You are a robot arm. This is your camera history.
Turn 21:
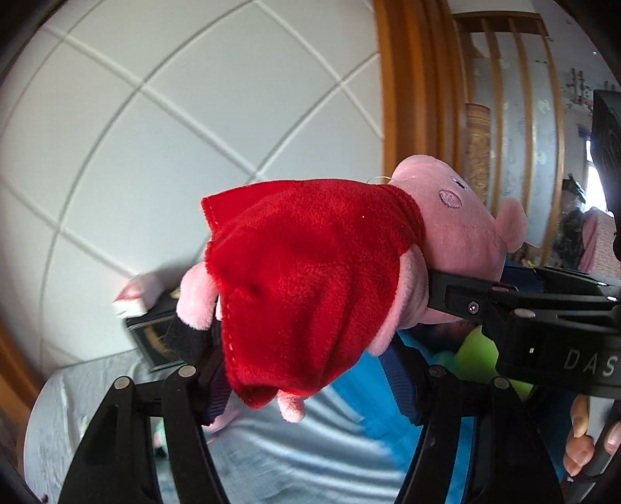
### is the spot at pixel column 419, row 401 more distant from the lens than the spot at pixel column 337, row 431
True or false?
false

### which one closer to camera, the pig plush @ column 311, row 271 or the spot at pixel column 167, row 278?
pig plush @ column 311, row 271

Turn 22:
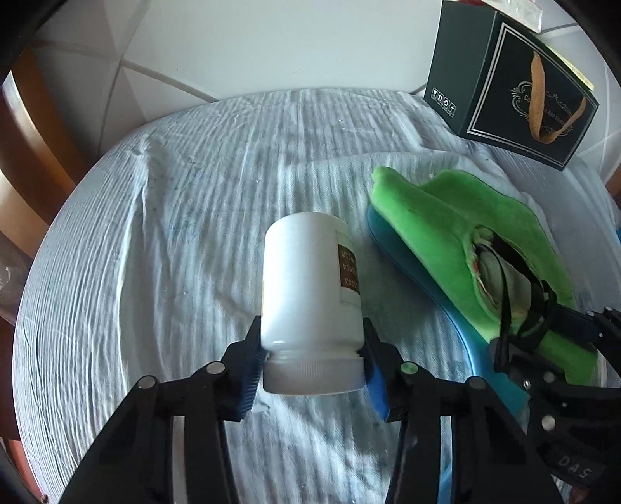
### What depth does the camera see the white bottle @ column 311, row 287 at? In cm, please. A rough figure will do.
8

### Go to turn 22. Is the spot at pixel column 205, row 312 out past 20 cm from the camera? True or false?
false

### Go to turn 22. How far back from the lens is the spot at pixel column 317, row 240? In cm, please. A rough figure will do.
9

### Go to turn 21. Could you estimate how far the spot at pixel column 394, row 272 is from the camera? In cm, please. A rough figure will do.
9

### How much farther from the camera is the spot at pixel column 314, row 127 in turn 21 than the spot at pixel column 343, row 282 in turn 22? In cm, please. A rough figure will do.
55

